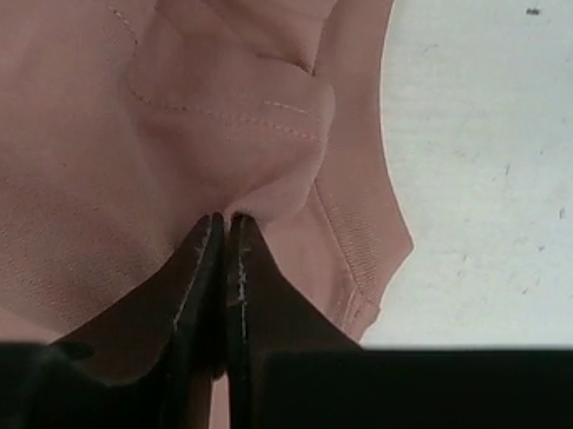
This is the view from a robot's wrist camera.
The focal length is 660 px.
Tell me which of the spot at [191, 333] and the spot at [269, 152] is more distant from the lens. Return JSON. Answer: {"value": "spot at [269, 152]"}
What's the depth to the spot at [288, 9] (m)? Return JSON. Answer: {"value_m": 0.174}
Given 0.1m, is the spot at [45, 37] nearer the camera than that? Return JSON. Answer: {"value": false}
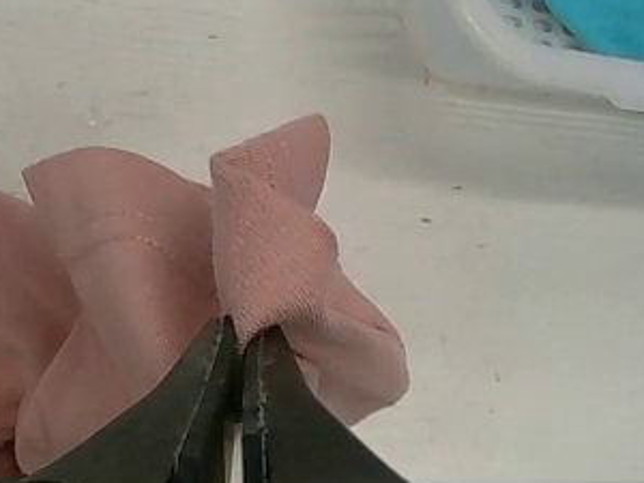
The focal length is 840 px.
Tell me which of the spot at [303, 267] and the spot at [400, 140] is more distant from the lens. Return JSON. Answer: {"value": "spot at [400, 140]"}
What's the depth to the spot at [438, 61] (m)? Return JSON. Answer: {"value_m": 0.355}
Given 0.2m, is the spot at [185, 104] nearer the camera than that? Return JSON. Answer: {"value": false}
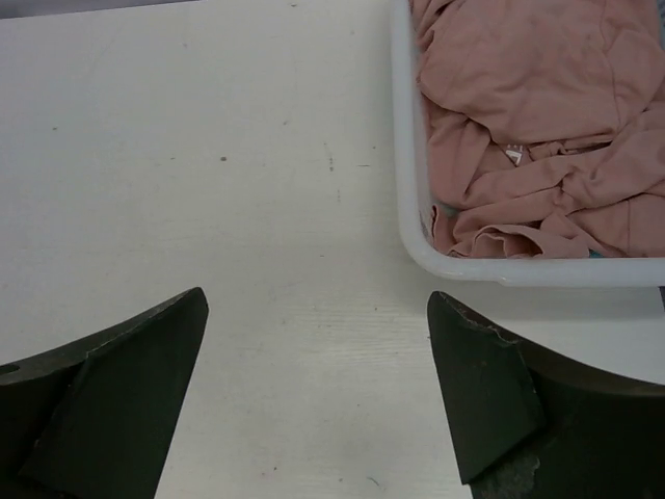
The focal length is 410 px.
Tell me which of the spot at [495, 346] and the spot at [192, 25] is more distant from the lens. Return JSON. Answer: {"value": "spot at [192, 25]"}
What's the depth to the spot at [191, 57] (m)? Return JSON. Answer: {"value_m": 0.466}
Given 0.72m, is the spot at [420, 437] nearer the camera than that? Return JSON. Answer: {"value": true}
